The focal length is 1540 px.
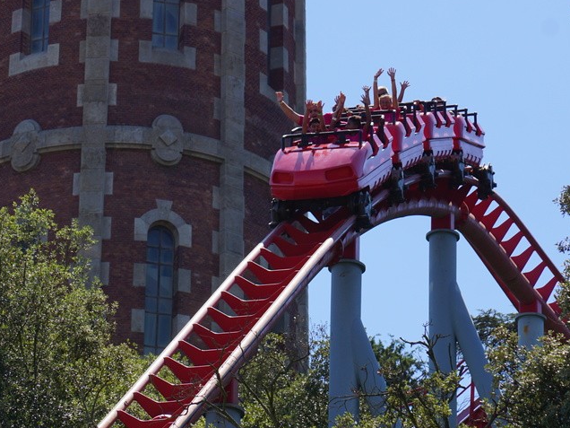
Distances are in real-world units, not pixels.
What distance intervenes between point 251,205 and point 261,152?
174cm

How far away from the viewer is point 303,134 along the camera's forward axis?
32676mm

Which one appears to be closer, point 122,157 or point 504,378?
point 504,378

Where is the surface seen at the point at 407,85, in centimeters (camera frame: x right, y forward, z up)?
(288, 3625, 301)

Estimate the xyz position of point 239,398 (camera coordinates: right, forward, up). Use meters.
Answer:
(-0.91, 30.96, -3.70)

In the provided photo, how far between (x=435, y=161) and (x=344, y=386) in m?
6.48

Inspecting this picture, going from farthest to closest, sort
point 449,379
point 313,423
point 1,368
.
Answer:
point 313,423, point 1,368, point 449,379

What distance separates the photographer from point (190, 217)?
41.9 meters

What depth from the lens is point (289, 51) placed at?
46.8 m

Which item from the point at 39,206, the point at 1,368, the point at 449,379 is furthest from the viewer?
the point at 39,206

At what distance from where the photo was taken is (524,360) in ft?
82.4

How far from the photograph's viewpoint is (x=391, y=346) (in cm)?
5123

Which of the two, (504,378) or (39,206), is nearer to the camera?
(504,378)

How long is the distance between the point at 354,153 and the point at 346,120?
102 inches

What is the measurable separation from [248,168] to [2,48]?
8.05 metres

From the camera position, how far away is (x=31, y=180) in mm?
42441

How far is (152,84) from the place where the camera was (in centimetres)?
4282

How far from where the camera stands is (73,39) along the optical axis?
4325 centimetres

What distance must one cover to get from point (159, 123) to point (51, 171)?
10.7 feet

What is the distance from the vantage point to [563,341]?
2571 cm

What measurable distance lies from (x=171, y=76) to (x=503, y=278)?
1100 centimetres

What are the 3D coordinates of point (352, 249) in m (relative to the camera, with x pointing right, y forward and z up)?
(1.47, 33.47, -0.78)

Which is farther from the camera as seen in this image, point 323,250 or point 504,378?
point 323,250
